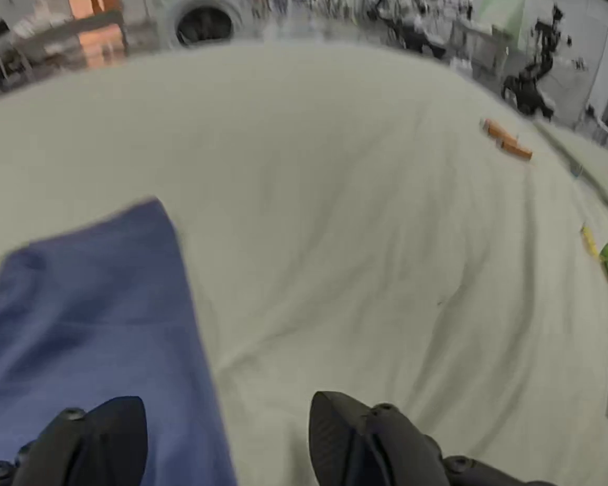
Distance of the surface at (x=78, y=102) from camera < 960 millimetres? Yes
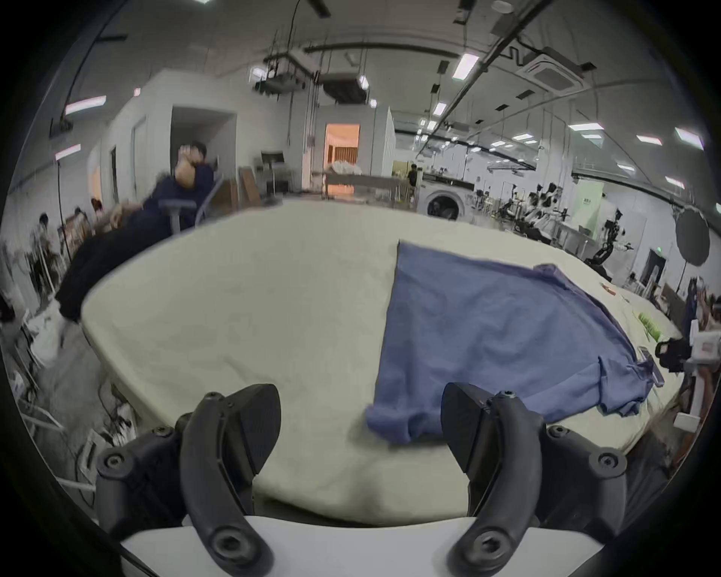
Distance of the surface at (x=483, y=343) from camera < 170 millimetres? No
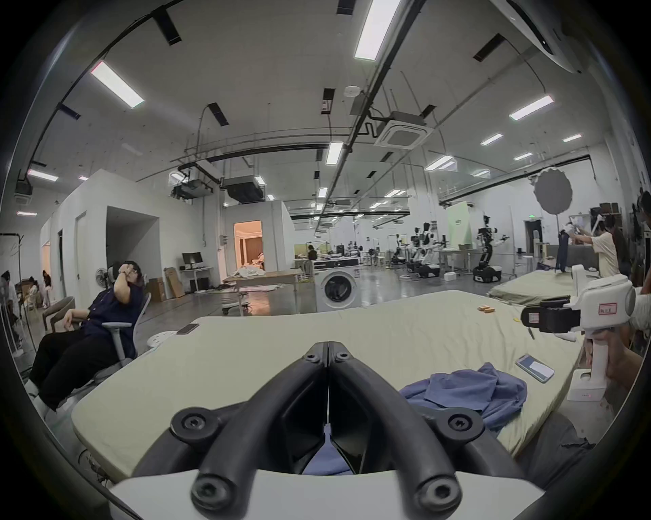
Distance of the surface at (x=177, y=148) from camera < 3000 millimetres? No
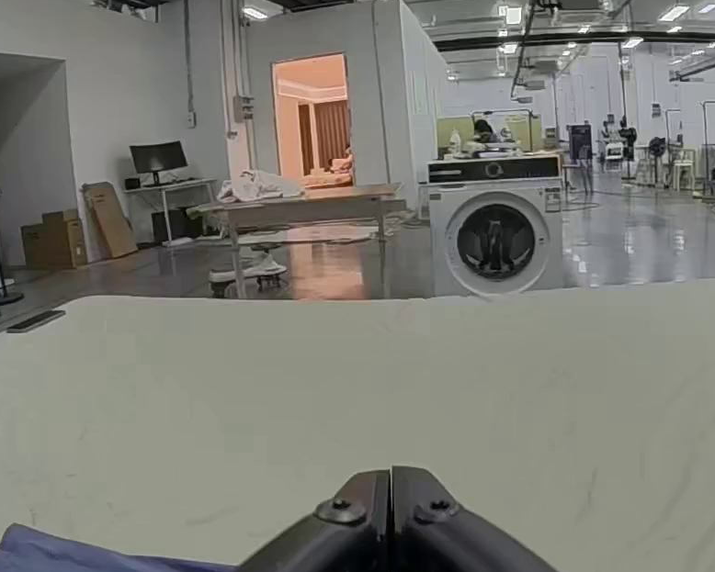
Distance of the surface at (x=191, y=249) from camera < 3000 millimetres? No
